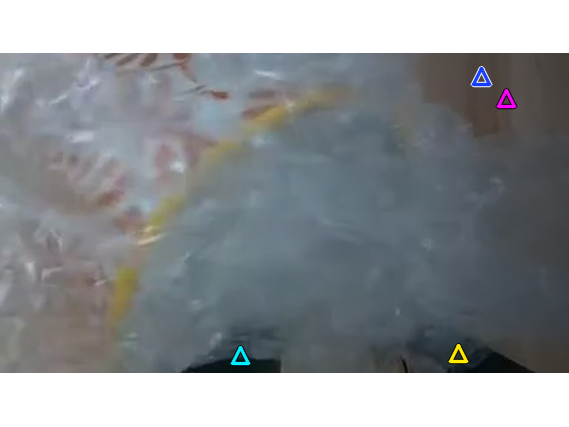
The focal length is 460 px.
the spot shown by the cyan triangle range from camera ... 77 mm
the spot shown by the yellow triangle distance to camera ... 77 mm
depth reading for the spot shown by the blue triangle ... 185 mm
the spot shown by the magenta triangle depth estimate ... 179 mm
